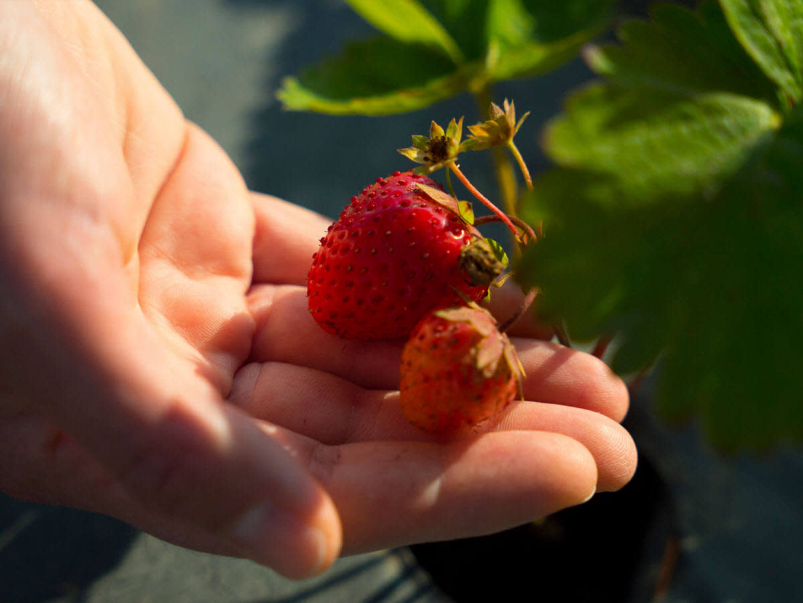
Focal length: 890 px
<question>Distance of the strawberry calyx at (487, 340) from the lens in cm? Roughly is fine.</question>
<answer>16</answer>
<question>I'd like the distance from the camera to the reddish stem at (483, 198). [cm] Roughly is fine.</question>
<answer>17</answer>
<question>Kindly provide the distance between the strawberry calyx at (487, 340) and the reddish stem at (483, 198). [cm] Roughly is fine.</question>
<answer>3</answer>
